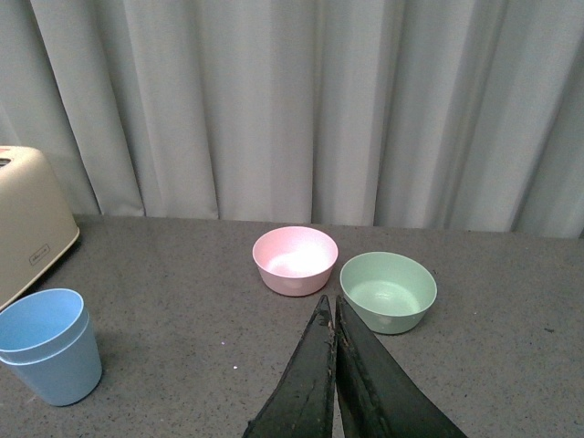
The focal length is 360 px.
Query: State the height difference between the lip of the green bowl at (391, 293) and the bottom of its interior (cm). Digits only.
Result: 4
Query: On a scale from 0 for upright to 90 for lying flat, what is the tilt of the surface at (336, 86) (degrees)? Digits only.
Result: 2
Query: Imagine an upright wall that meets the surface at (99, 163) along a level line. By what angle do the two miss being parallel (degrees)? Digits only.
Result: 12
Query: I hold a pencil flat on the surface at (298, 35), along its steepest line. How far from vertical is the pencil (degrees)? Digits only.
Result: 1
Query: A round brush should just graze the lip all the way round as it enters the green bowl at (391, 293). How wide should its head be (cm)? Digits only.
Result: 11
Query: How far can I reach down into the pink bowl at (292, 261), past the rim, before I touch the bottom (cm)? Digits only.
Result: 4
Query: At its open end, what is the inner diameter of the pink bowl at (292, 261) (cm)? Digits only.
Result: 11
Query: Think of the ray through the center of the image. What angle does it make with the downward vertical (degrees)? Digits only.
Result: 59
